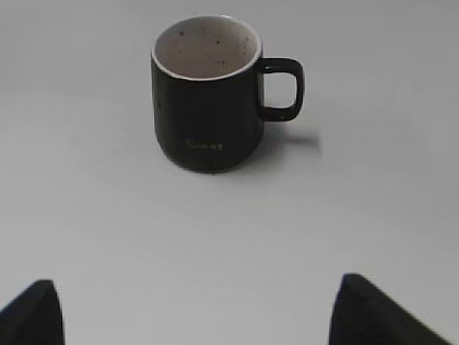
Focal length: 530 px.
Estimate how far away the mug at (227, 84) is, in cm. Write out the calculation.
Physical span: about 11.4 cm
Endpoints: (225, 16), (231, 168)
Span in pixels = sqrt((231 - 225)^2 + (168 - 16)^2) = 152 px
Depth = focal length * physical span / span in pixels = 530 * 11.4 / 152 = 39.8 cm
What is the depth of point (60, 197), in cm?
41.4
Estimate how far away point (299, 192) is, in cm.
41.0
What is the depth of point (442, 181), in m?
0.413
